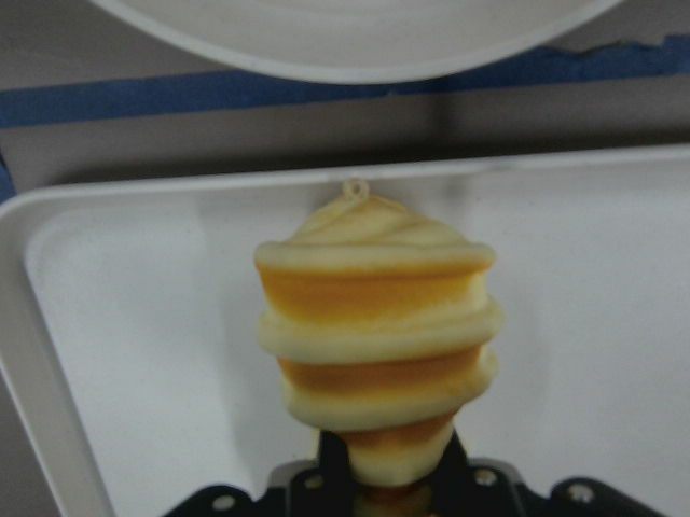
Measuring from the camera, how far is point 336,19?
0.382ft

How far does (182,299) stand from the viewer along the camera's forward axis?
15.8cm

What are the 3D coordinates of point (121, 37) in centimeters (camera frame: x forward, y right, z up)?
(12.9, -6.0, 5.7)

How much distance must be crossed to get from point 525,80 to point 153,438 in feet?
0.559

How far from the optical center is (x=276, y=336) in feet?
0.363

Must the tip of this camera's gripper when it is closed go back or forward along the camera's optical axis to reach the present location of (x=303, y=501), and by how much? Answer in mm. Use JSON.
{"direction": "back", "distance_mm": 53}

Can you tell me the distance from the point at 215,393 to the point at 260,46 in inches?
4.59

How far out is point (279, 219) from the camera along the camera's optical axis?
0.479 feet

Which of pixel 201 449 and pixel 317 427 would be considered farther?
pixel 201 449

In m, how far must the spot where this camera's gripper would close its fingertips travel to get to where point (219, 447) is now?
0.064

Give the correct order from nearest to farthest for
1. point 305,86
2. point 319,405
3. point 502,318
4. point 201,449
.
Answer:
point 319,405
point 305,86
point 502,318
point 201,449

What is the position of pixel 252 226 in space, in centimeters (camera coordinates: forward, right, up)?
(14.7, -2.9, 0.8)

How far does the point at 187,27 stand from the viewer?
104 millimetres

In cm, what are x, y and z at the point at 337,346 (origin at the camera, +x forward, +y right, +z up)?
(10.6, -0.3, -1.9)

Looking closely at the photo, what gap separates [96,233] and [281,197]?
0.188ft

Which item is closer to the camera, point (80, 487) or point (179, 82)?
point (179, 82)

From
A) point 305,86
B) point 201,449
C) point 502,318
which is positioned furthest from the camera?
point 201,449

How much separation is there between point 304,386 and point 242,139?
0.231ft

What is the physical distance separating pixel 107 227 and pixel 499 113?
11.8cm

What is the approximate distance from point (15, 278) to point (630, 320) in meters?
0.192

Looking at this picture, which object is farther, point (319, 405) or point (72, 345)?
point (72, 345)

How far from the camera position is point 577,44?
0.420ft

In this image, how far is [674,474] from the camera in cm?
18.2

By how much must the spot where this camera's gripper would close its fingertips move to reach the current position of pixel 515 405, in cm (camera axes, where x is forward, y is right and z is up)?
(1.2, 4.6, 0.8)

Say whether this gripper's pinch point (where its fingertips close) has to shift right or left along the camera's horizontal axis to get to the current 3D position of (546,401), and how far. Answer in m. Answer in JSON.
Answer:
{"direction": "right", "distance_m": 0.056}

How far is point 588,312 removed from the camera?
6.17 inches

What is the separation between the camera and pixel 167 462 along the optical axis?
0.185 metres
